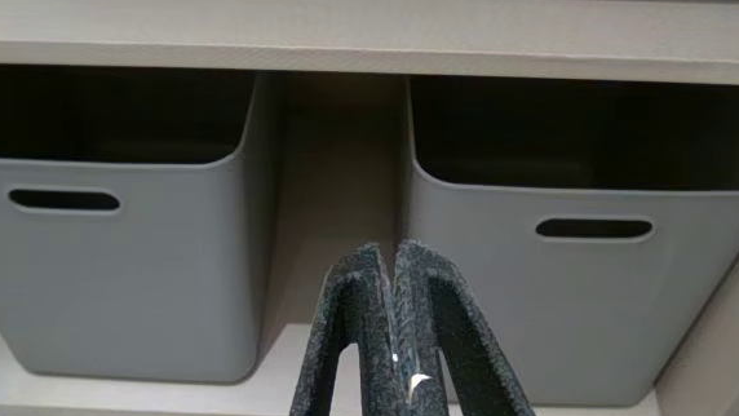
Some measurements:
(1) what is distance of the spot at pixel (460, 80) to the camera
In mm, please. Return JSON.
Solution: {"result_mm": 842}
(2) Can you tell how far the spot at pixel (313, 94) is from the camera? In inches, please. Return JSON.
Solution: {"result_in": 40.9}
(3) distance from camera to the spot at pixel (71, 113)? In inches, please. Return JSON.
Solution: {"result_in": 33.6}
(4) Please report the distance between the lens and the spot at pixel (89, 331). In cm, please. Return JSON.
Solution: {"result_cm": 72.6}
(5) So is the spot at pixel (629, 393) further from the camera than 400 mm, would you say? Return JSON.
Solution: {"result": true}
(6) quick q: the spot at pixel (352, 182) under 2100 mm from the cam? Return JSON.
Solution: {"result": true}
